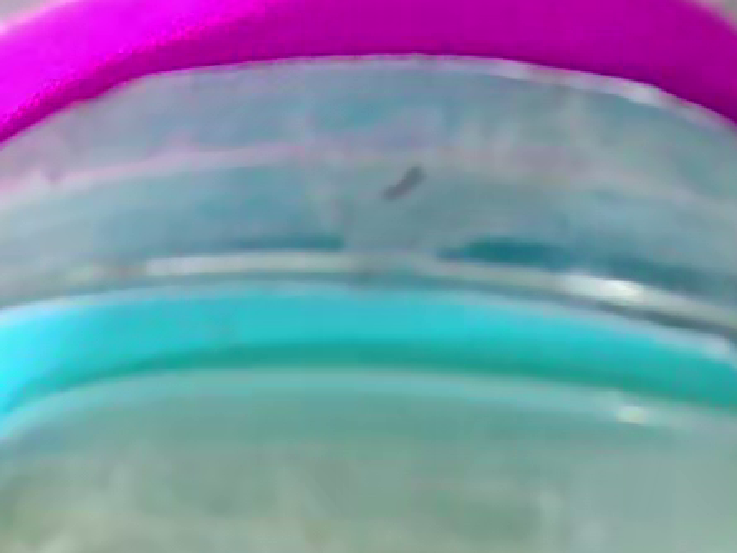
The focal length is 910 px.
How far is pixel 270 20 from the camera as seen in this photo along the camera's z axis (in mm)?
65

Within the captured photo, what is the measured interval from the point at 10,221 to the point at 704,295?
46mm

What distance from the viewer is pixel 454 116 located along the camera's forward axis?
62 millimetres

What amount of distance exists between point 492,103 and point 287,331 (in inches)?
0.79

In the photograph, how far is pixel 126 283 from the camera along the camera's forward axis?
58mm

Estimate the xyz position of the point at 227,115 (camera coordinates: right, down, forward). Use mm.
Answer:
(-10, -11, 62)

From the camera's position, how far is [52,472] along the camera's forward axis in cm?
5.8

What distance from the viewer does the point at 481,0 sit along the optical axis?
2.62 inches

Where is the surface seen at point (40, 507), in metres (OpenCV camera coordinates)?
(-0.022, 0.016, 0.057)

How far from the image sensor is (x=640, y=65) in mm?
70

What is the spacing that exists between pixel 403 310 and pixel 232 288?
0.42 inches

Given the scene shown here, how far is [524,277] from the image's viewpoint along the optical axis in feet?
0.194

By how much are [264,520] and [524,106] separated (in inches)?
1.25

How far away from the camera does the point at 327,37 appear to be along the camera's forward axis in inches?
2.58

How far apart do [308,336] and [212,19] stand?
0.024 metres

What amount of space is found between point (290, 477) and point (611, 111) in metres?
0.033

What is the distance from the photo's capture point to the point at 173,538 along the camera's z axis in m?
0.054

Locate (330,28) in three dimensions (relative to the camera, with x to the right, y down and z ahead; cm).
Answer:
(-0.3, -1.7, 6.5)
